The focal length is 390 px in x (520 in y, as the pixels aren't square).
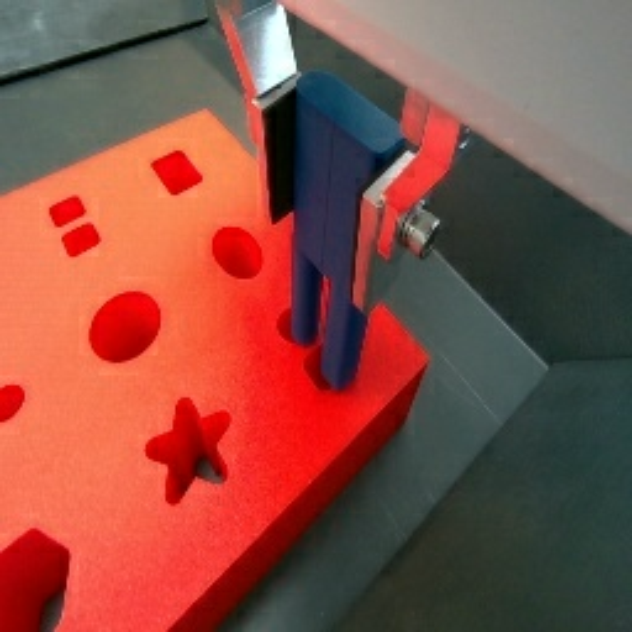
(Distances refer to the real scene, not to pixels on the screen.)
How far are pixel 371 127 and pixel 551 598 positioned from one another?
0.139m

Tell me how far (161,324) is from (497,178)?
0.745 feet

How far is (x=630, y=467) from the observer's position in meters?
0.164

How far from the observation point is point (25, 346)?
19.0 centimetres

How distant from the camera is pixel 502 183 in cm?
26.0

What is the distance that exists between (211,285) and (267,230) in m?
0.047

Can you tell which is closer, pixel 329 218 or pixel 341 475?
pixel 329 218

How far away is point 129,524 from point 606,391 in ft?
0.801

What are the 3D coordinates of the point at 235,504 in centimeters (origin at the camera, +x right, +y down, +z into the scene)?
(-3.0, 5.9, 16.0)

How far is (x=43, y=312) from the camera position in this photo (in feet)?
0.660

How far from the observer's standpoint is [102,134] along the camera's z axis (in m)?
0.368

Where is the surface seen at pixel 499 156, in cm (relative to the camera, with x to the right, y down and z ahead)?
(12.9, -8.1, 25.8)

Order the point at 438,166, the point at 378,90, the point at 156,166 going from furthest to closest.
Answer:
the point at 378,90 > the point at 156,166 > the point at 438,166

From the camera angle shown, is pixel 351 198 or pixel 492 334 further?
pixel 492 334

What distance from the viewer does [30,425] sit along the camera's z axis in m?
0.171

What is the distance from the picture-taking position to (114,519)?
154 millimetres

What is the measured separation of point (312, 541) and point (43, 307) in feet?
0.558

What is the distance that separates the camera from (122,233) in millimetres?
233

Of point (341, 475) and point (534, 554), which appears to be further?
point (341, 475)

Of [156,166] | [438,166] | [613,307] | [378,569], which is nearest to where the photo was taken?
[438,166]

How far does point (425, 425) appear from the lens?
23.7cm

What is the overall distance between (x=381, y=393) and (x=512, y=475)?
77 millimetres

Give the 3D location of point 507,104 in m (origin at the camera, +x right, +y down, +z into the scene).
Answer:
(0.033, -0.026, 0.063)
